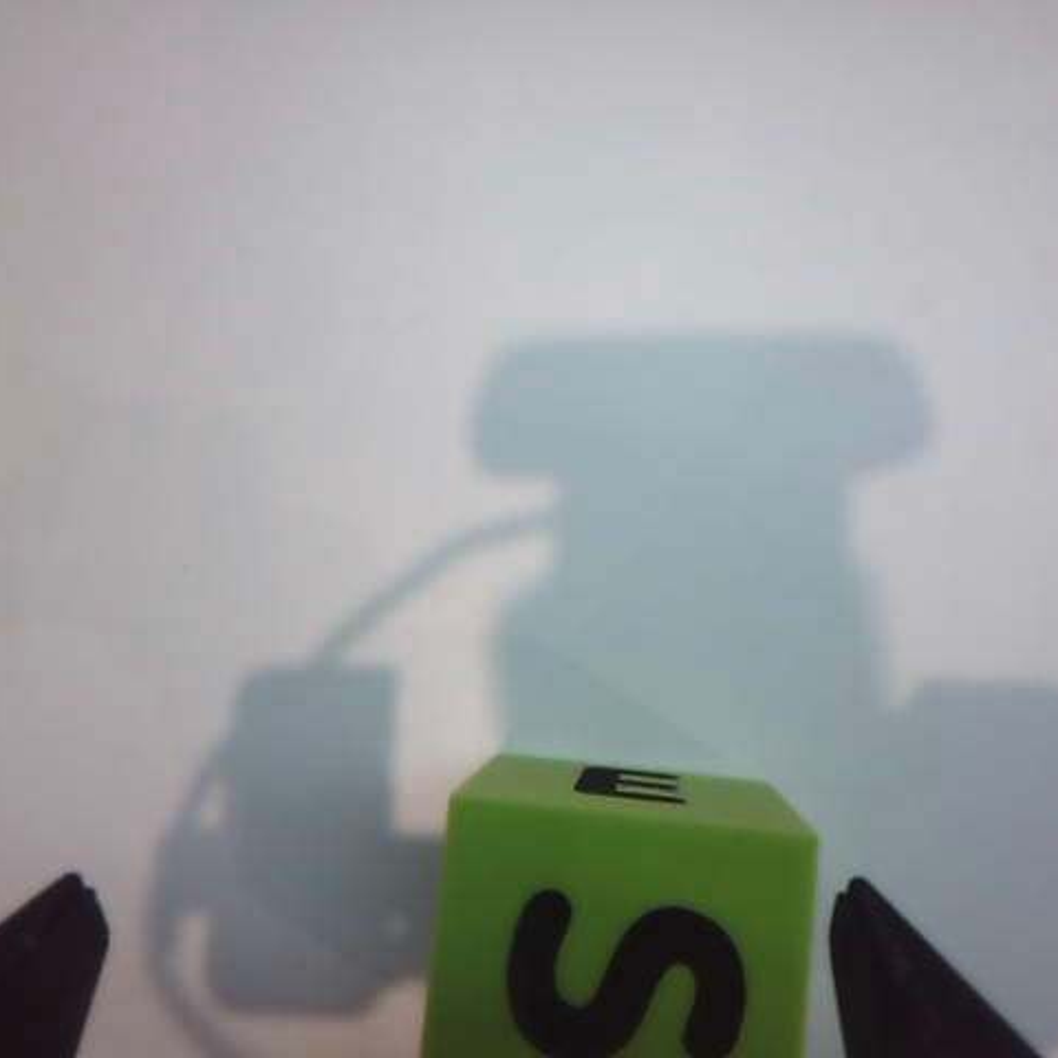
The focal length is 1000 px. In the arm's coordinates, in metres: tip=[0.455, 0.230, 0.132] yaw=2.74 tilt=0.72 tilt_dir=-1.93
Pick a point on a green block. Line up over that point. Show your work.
Green block: at (629, 909)
Going straight down, the gripper lands at: (519, 844)
Gap right in the picture ≈ 0.015 m
Gap up in the picture ≈ -0.008 m
Picture right, in the arm's axes = (cos(yaw), sin(yaw)) = (cos(2.74), sin(2.74)) = (-0.920, 0.391)
Picture up, in the arm's axes = (-sin(yaw), cos(yaw)) = (-0.391, -0.920)
Move = gap right × picture right + gap up × picture up = 0.015 × (-0.920, 0.391) + (-0.008) × (-0.391, -0.920) = (-0.011, 0.013) m
New position = tip + move = (0.455, 0.230) + (-0.011, 0.013) = (0.444, 0.243) m
Length of the move = √((-0.011)² + 0.013²) = 0.017 m
Lined up before moving (within 0.02 m)? 0.017 < 0.02, so yes
